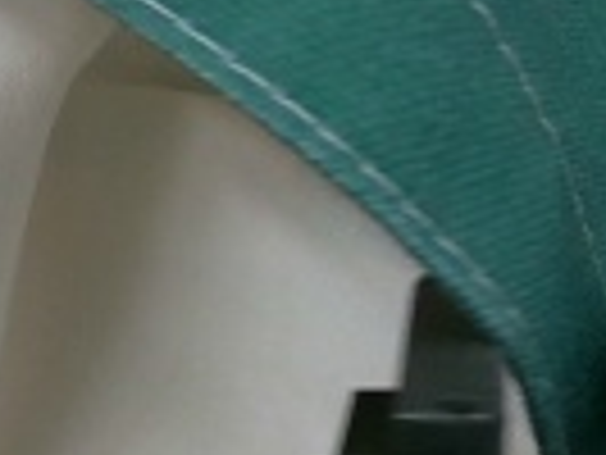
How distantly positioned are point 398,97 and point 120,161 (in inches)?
5.28

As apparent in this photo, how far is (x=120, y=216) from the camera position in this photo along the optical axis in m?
0.203

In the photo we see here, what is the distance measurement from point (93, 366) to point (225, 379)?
24mm

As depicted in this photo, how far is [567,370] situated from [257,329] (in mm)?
114

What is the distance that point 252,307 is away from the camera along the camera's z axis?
195 millimetres

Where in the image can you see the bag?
(553, 2)

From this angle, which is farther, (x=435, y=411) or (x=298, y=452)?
(x=298, y=452)

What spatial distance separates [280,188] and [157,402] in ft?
0.153

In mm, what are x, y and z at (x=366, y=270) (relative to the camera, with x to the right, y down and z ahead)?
(13, 8, 192)

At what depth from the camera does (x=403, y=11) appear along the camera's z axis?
0.079 meters

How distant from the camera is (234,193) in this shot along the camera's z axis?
198 millimetres

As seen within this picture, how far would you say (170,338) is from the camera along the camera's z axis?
19.5cm

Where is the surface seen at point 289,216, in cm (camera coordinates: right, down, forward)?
(-0.2, -0.2, 19.5)

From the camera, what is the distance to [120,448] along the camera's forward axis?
19.0 centimetres

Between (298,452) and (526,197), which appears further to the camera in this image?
(298,452)

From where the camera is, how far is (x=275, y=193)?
0.643 ft

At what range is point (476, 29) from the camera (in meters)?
0.082
